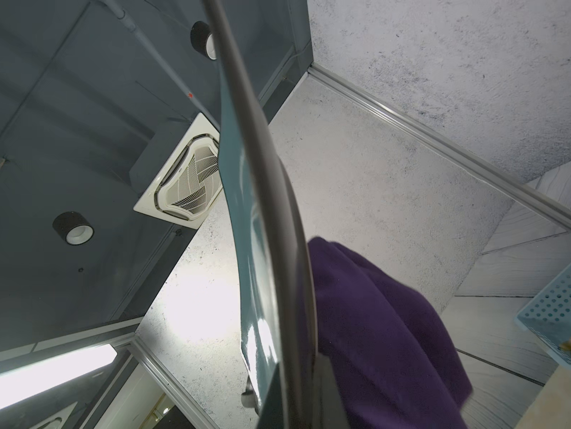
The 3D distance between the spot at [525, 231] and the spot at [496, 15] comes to 46.1 cm.
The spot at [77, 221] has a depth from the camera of 127.2 cm.
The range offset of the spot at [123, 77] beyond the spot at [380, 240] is 99.5 cm.
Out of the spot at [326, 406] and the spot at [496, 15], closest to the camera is the spot at [326, 406].
